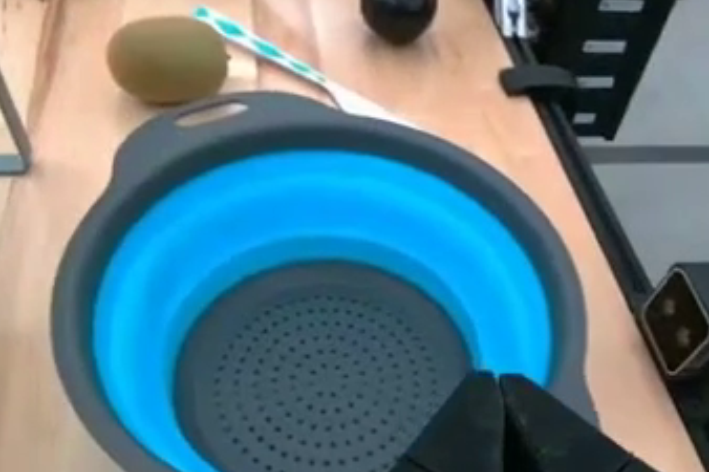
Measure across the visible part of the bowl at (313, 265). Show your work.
Physical size ≈ 19.8 cm
Edge pixels: (68, 392), (531, 205)
Size in the image = √((531 − 68)² + (392 − 205)²) = 499 px
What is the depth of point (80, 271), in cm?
24.9
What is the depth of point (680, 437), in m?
0.341
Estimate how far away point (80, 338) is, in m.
0.234
